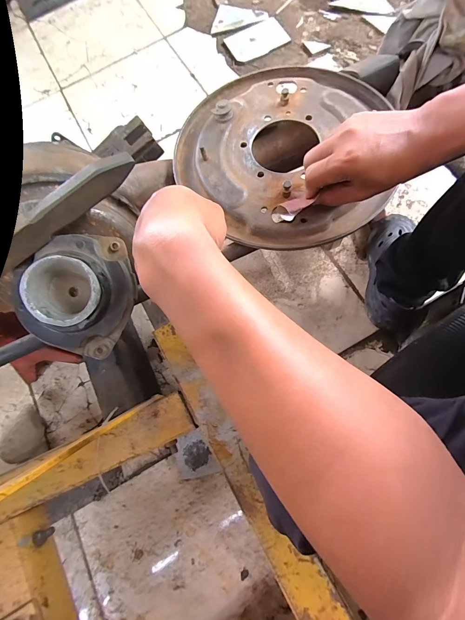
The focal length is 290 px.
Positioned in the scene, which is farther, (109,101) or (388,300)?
(109,101)

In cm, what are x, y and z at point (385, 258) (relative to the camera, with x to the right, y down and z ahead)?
(30.3, -10.3, 56.8)

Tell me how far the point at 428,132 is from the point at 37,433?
0.793 m

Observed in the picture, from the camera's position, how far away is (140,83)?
0.904 meters

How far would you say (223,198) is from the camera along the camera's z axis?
1.206ft

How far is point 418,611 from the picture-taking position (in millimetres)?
107

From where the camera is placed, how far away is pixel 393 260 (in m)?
0.555

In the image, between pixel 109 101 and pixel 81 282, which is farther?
pixel 109 101

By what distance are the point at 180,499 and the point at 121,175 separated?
60.4 centimetres

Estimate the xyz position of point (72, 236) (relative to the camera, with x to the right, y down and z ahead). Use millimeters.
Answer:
(-179, -82, 320)

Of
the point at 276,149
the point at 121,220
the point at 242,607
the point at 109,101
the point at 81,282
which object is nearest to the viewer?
the point at 81,282

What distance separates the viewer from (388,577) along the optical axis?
11.3 cm

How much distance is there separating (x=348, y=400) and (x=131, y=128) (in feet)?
2.189

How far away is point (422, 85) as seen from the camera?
0.424 meters

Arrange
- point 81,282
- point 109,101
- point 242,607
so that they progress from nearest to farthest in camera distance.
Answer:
point 81,282 < point 242,607 < point 109,101

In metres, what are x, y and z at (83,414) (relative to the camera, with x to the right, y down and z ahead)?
(-0.338, 0.236, 0.648)

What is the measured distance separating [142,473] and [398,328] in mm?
631

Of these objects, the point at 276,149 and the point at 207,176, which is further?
the point at 276,149

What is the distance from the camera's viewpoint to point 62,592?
453 millimetres

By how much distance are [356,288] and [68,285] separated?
0.610m

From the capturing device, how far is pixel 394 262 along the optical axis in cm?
55.5

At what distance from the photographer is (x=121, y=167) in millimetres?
305

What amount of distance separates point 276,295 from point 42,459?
56.3cm
